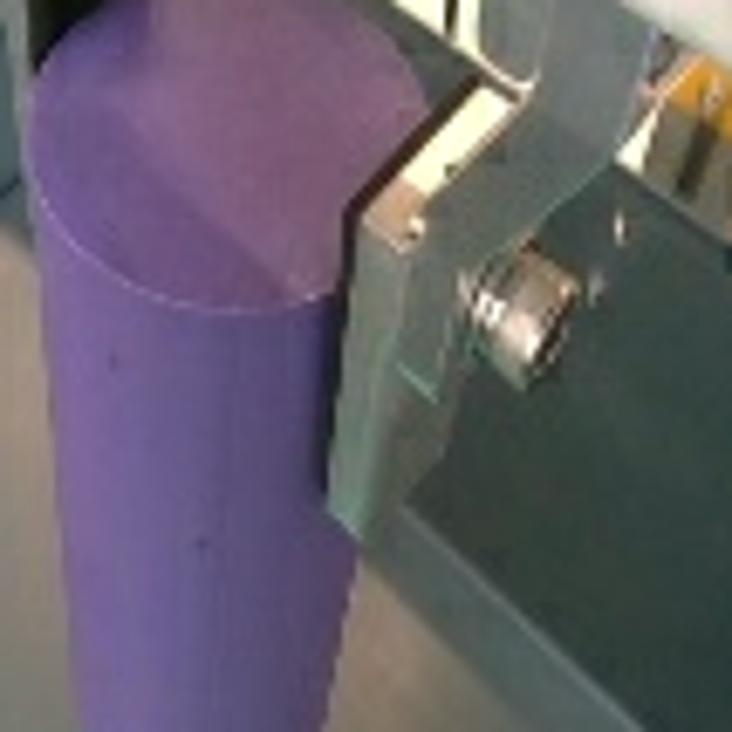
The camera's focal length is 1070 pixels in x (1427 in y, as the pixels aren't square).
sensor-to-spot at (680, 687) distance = 17.3in
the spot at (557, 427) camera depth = 16.9in
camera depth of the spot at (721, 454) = 15.3in
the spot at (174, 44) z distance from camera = 5.4in
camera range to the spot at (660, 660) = 17.4in
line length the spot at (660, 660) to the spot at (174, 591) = 13.3in
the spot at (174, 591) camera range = 5.5in
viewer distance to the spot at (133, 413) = 4.9in
